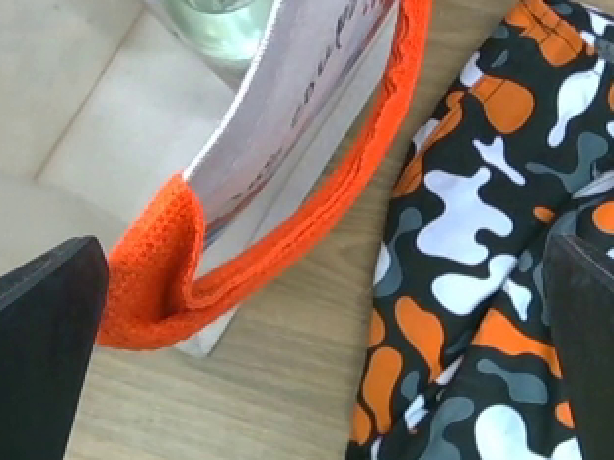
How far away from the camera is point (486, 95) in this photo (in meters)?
0.362

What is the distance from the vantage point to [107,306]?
0.519ft

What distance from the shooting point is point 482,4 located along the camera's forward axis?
0.394 m

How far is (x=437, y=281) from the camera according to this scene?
36.2 cm

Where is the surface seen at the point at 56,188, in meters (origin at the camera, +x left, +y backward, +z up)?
(0.130, -0.410, 0.022)

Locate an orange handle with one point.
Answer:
[358, 168]

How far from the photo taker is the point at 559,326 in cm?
14.0

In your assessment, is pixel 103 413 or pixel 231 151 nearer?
pixel 231 151

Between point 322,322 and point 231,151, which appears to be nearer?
point 231,151

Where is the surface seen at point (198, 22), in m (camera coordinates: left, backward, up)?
(0.042, -0.294, 0.080)

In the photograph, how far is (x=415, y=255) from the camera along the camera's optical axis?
365 mm

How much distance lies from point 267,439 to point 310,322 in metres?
0.060

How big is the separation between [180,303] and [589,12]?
0.285 metres

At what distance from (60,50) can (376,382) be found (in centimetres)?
22.5

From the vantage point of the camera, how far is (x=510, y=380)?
356mm

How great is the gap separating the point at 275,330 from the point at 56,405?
0.268m

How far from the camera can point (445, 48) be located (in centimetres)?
39.6
